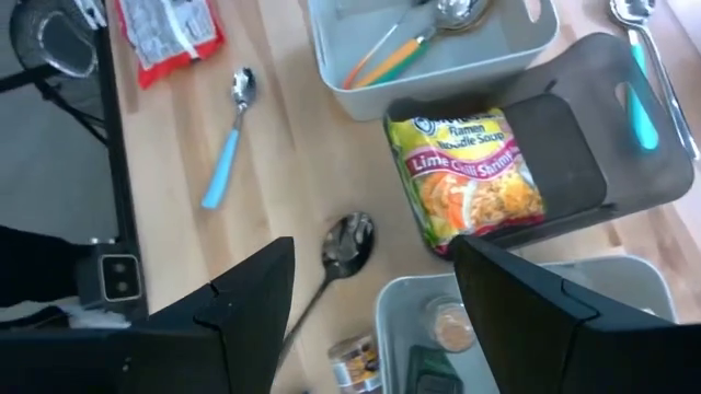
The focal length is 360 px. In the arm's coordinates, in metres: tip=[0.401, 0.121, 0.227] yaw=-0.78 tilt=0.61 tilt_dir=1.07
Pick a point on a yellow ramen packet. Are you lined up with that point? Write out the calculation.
Yellow ramen packet: pixel (471, 175)
Where the gripper would land, going straight down: (404, 267)
Error right in the picture ≈ 0.055 m
Error up in the picture ≈ 0.067 m
Picture right, in the arm's axes = (cos(yaw), sin(yaw)) = (cos(-0.78), sin(-0.78)) = (0.711, -0.703)
Picture up, in the arm's axes = (-sin(yaw), cos(yaw)) = (0.703, 0.711)
Move = error right × picture right + error up × picture up = 0.055 × (0.711, -0.703) + 0.067 × (0.703, 0.711) = (0.086, 0.009) m
Goal = tip + move = (0.401, 0.121) + (0.086, 0.009) = (0.487, 0.130) m
Length of the move = √(0.086² + 0.009²) = 0.086 m
Lined up (within 0.02 m)? 0.086 ≥ 0.02, so no
